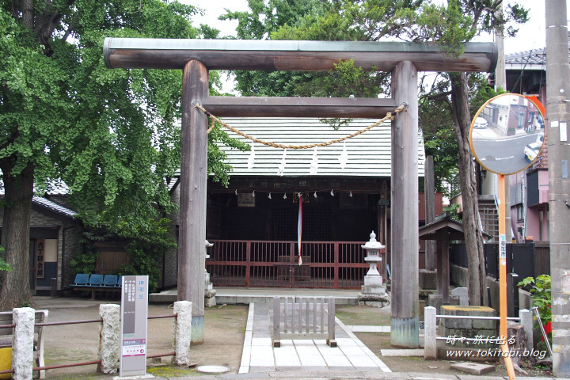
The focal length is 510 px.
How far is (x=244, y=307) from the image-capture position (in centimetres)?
1521

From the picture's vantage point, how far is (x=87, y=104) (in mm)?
11664

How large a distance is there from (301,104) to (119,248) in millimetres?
11037

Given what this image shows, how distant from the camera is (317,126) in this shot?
20641 mm

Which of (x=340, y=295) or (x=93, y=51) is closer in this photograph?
(x=93, y=51)

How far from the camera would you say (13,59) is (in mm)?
10234

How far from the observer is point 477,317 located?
7969 millimetres

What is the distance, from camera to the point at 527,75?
64.2ft

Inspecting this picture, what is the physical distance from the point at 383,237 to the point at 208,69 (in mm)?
10569

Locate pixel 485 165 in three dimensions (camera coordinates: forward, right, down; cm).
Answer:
(724, 287, -36)

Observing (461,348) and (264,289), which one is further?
(264,289)

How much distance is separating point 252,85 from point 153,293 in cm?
1424

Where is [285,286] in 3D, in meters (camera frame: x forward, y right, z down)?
(17.52, 0.01, 3.35)

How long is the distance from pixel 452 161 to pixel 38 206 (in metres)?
19.9

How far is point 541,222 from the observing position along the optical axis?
1869cm

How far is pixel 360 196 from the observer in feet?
63.6

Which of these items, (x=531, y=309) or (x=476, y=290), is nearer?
(x=531, y=309)

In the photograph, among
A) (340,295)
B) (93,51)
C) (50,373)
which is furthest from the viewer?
(340,295)

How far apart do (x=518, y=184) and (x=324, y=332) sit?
564 inches

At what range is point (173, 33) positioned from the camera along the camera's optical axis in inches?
507

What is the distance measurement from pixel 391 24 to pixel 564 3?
2956mm

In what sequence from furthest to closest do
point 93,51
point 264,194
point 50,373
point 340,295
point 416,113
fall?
1. point 264,194
2. point 340,295
3. point 93,51
4. point 416,113
5. point 50,373

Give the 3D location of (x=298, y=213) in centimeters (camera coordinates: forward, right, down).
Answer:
(1902, 52, 88)
